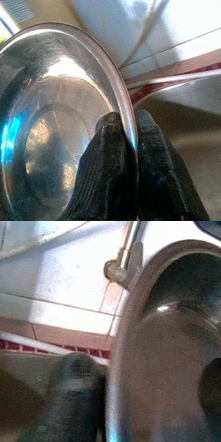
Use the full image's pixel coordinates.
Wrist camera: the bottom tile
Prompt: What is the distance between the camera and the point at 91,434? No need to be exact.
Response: 0.07 metres

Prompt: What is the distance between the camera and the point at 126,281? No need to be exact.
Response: 0.42 metres

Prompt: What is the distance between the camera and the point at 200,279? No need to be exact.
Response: 0.16 metres

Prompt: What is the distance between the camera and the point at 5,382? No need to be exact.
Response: 0.38 metres

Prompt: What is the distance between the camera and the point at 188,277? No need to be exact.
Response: 0.16 metres

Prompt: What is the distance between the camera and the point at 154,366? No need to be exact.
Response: 0.14 metres

